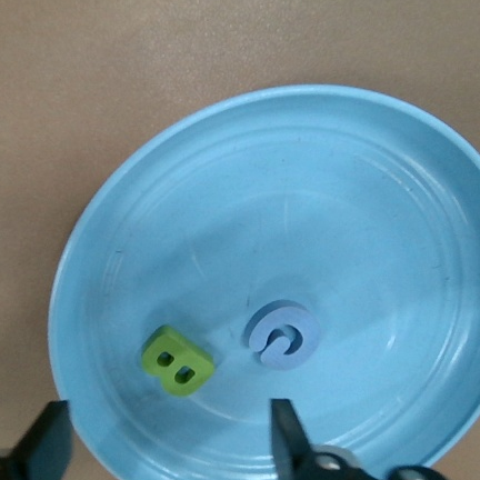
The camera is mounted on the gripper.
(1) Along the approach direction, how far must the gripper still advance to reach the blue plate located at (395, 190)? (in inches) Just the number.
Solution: 1.0
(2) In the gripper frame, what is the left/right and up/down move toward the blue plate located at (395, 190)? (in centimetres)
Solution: right 9.4; up 8.6
